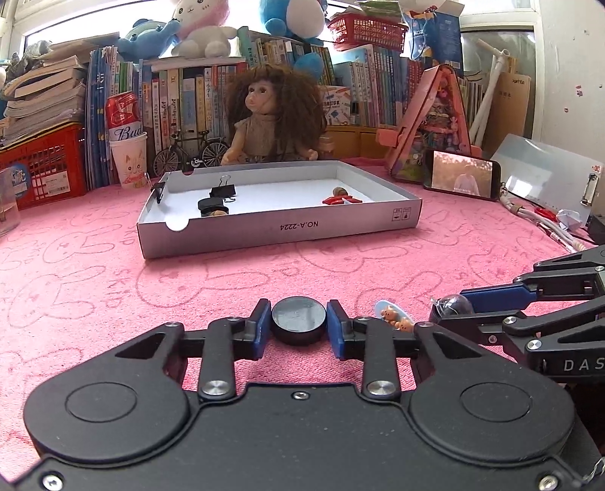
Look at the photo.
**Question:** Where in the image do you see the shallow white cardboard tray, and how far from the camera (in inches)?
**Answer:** (280, 228), 10.2 inches

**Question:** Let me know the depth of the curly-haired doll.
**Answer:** Depth: 19.0 inches.

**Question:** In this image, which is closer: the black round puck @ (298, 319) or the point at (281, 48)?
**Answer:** The nearer one is the black round puck @ (298, 319).

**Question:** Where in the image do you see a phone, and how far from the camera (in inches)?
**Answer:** (463, 174), 18.2 inches

